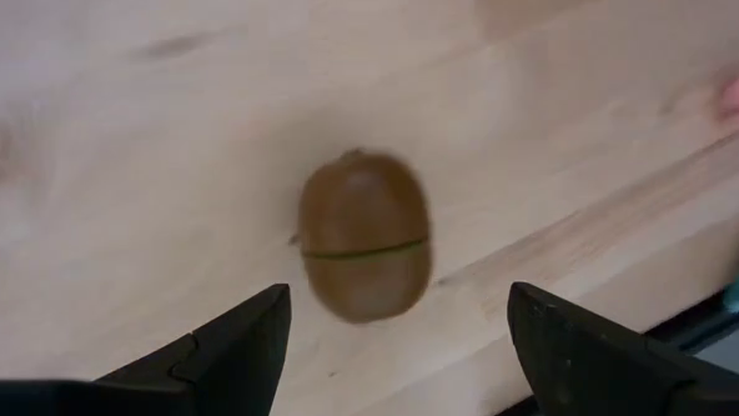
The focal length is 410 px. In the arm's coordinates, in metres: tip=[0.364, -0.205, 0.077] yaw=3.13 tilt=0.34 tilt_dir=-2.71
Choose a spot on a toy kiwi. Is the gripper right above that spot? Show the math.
Toy kiwi: pixel (363, 251)
Spot straight below the gripper: (356, 268)
Offset right in the image ≈ 0.003 m
Offset up in the image ≈ 0.005 m
Image right, in the arm's axes = (cos(yaw), sin(yaw)) = (cos(3.13), sin(3.13)) = (-1.000, 0.012)
Image up, in the arm's axes = (-sin(yaw), cos(yaw)) = (-0.012, -1.000)
Move = offset right × image right + offset up × image up = 0.003 × (-1.000, 0.012) + 0.005 × (-0.012, -1.000) = (-0.003, -0.005) m
Goal = tip + move = (0.364, -0.205) + (-0.003, -0.005) = (0.361, -0.210) m
Distance to move = √((-0.003)² + (-0.005)²) = 0.006 m
Lined up (within 0.02 m)? 0.006 < 0.02, so yes
